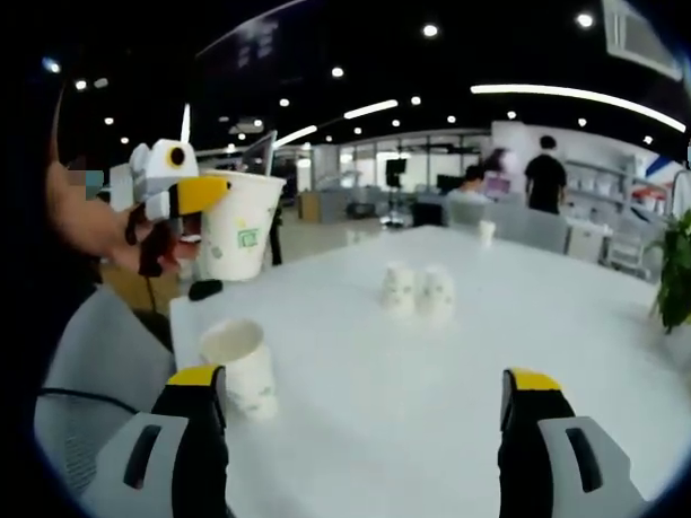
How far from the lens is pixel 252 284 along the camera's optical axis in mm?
584

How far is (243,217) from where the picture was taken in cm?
16.0

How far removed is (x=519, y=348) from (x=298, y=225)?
5.59 meters

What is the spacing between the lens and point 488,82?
7.993ft

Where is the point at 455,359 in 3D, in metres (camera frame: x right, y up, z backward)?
(0.157, -0.145, -0.296)

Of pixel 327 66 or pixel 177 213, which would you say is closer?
pixel 177 213

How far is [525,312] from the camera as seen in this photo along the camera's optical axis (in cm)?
38.0

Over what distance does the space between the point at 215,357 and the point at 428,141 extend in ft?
20.32

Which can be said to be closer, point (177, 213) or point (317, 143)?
point (177, 213)

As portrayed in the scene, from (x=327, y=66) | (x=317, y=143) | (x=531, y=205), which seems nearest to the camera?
(x=531, y=205)

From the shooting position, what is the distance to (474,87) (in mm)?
2422

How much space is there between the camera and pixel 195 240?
24.8 cm

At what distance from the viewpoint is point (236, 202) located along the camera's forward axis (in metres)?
0.15

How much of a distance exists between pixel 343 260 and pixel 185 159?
1.870ft

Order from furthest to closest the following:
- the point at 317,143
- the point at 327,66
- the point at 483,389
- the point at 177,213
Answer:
the point at 317,143 → the point at 327,66 → the point at 483,389 → the point at 177,213

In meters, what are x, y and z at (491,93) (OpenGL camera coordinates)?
(2.515, 2.998, -2.873)

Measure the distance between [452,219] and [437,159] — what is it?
152.44 inches

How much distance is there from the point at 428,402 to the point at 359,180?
236.80 inches

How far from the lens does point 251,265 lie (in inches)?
7.16

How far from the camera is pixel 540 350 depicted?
0.882ft

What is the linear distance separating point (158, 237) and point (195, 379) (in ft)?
0.70

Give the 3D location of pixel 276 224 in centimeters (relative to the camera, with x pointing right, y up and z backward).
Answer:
(-24.4, 12.3, -80.8)
